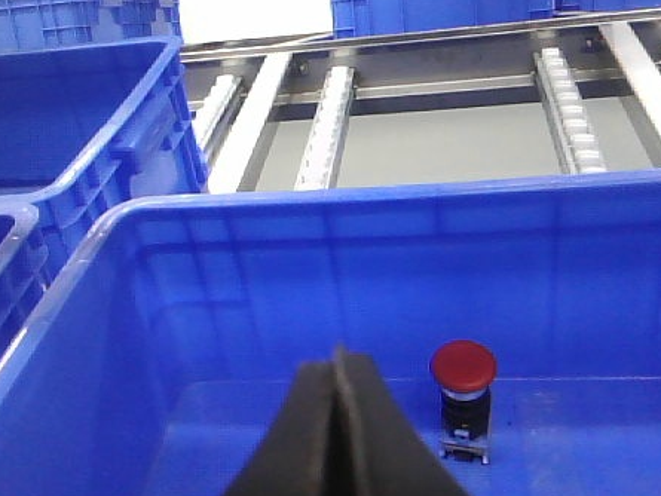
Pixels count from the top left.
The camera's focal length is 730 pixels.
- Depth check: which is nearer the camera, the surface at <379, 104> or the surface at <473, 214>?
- the surface at <473, 214>
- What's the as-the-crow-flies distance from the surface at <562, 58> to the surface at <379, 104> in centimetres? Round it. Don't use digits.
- twenty-six centimetres
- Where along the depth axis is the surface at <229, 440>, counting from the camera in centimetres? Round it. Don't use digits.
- fifty-one centimetres
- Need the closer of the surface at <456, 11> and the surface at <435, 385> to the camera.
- the surface at <435, 385>
